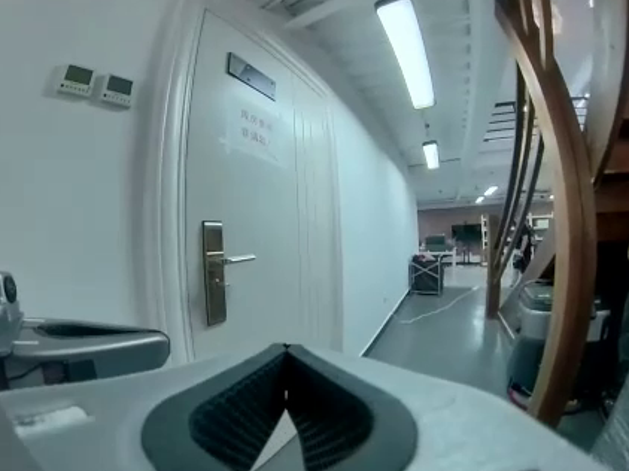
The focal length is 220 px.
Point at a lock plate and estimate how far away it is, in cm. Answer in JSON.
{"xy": [213, 273], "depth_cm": 67.7}
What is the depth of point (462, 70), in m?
1.468
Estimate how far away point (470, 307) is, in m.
2.410
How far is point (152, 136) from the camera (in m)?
0.532
